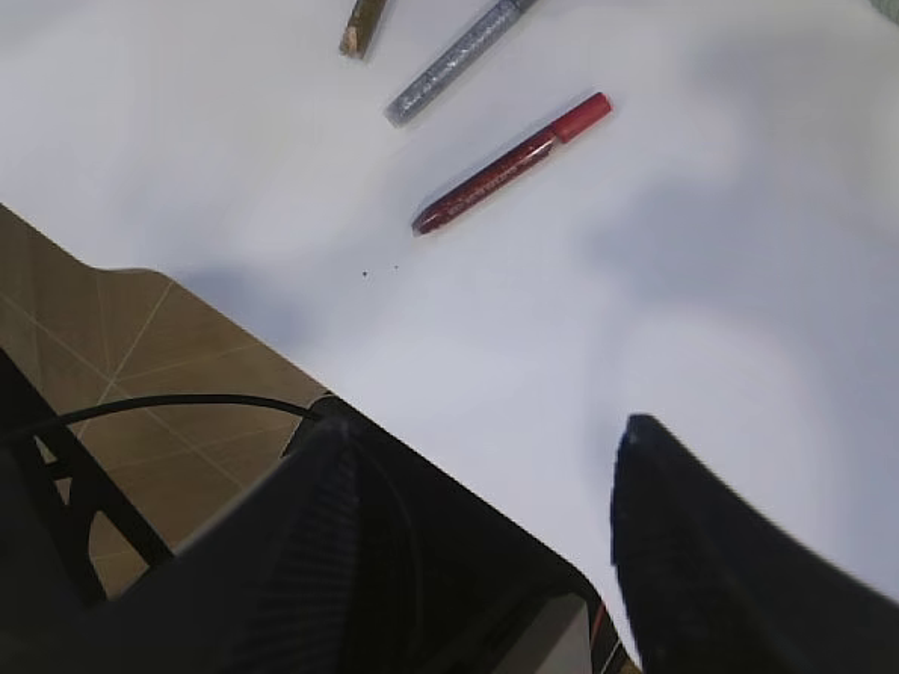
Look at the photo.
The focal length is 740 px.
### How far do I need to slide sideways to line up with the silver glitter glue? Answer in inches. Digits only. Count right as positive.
0.8

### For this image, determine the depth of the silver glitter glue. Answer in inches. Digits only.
16.9

